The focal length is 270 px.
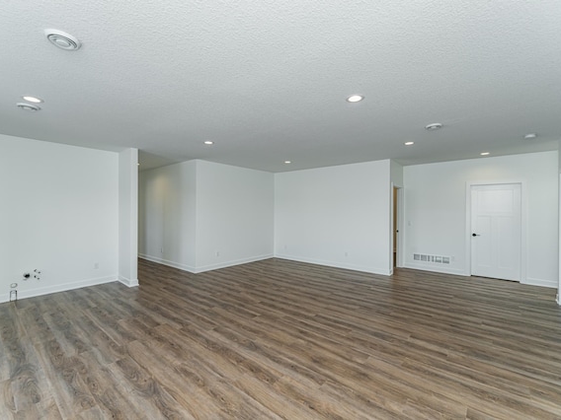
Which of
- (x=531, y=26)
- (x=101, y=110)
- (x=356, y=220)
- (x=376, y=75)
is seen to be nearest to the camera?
(x=531, y=26)

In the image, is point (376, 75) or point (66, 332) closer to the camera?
point (376, 75)

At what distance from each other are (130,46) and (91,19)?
0.28m

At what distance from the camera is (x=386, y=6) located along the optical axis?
148 cm

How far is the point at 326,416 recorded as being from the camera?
186cm

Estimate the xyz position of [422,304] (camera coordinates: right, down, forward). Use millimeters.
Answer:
(2167, 1443, 4170)

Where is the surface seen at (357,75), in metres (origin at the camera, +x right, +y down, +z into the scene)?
(0.63, -1.11, 2.22)

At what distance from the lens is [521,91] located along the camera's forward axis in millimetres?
2557

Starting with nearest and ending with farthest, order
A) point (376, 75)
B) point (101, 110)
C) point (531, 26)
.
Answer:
point (531, 26) < point (376, 75) < point (101, 110)

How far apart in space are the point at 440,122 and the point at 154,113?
3.51m

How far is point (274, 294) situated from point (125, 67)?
378cm

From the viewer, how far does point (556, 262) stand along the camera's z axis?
515 cm

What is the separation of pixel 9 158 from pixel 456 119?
647 cm

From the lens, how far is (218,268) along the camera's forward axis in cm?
644

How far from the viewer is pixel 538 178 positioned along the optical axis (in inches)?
209

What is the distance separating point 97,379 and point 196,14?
112 inches

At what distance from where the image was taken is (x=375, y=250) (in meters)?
6.16

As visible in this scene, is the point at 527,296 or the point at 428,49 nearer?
the point at 428,49

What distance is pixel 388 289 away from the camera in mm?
4942

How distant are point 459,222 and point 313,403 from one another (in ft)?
18.6

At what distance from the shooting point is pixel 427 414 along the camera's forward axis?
6.24 feet

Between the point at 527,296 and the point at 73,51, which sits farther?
the point at 527,296

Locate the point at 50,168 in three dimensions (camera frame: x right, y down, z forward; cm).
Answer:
(-397, -73, 450)
